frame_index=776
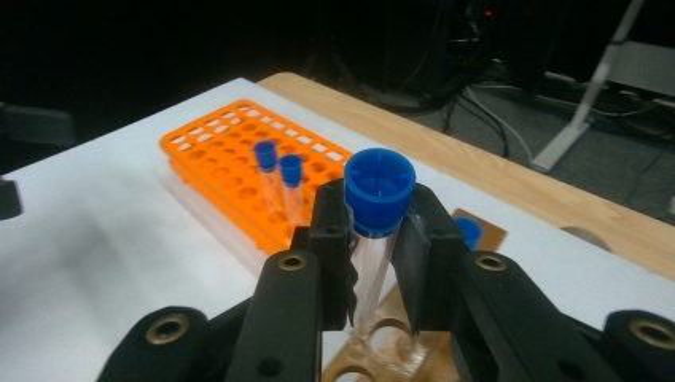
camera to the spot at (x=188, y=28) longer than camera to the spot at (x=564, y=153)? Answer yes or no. no
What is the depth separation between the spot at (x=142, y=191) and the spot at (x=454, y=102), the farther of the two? about 136.1 cm
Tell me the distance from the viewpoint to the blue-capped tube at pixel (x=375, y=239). about 8.1 cm
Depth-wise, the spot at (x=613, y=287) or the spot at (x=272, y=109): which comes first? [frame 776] the spot at (x=613, y=287)
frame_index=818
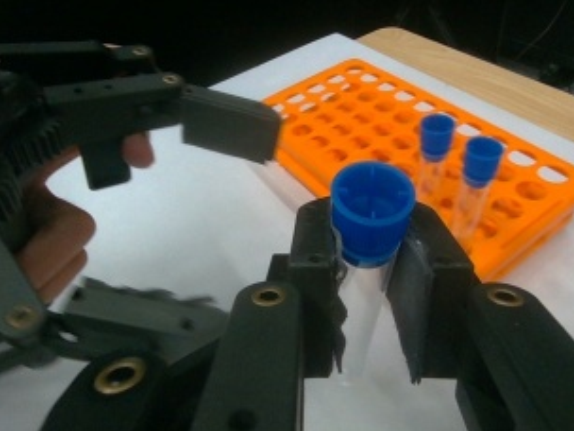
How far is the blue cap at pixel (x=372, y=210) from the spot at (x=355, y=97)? about 29.3 cm
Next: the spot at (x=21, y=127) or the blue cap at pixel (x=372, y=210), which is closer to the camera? the blue cap at pixel (x=372, y=210)
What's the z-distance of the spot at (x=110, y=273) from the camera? about 32.3 cm
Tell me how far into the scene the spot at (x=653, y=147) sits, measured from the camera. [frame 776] about 140.7 cm
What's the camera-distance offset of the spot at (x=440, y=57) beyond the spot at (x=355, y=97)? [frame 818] about 15.4 cm
